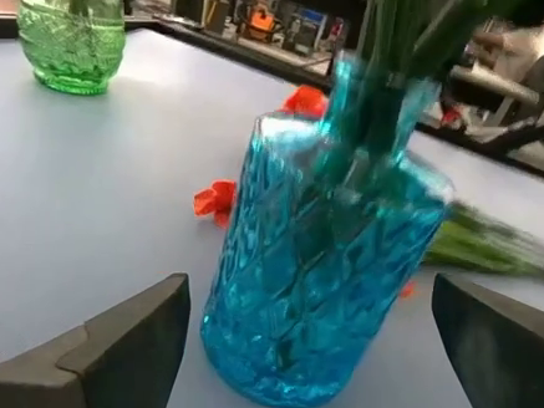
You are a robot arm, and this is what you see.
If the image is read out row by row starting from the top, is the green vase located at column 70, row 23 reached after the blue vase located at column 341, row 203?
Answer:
No.
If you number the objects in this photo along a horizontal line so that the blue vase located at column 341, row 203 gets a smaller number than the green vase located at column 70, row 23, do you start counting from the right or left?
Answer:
Right.
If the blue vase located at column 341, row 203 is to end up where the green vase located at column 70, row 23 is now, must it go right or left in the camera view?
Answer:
Left.
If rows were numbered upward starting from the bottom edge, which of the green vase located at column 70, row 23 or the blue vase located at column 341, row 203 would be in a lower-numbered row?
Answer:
The blue vase.
